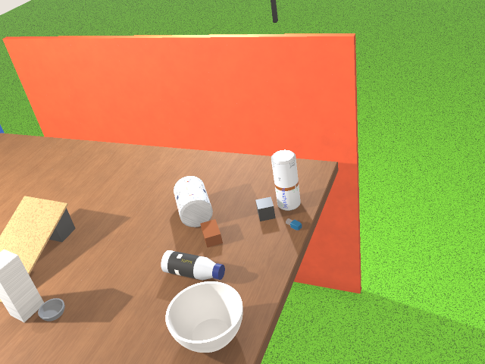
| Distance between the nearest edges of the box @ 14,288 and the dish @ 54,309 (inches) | 0.4 inches |
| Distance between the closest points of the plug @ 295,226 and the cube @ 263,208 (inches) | 1.3 inches |
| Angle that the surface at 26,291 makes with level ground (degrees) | 90 degrees |
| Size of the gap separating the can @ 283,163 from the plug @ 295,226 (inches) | 1.4 inches |
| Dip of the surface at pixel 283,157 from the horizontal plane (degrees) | 1 degree |
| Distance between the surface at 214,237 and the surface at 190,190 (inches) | 5.1 inches |
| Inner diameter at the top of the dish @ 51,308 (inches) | 1.8 inches |
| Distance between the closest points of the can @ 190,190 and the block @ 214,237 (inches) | 0.7 inches |
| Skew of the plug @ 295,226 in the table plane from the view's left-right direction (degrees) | 45 degrees |
